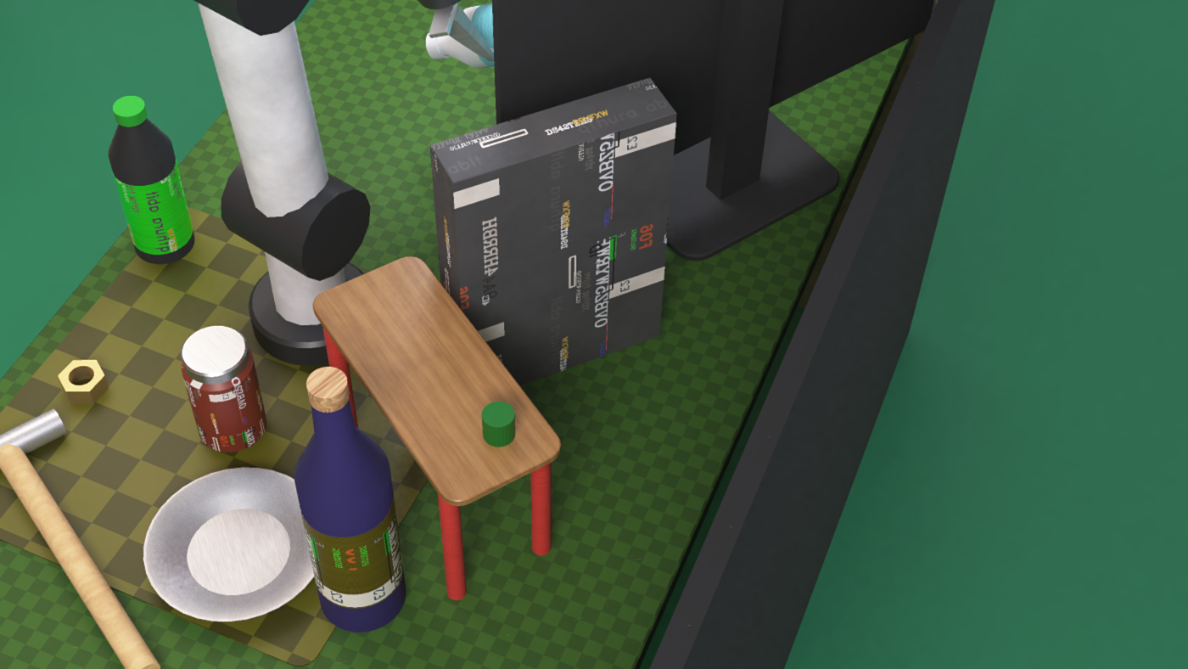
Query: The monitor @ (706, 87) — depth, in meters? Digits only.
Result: 1.65
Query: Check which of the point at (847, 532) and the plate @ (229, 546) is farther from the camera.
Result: point at (847, 532)
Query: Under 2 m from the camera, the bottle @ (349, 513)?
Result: yes
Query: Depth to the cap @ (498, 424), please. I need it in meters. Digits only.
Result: 1.31
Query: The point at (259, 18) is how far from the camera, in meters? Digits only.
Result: 1.26
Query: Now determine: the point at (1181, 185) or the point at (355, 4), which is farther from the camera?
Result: point at (1181, 185)
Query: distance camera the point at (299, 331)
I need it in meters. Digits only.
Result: 1.59
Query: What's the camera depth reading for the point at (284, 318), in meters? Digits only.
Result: 1.60
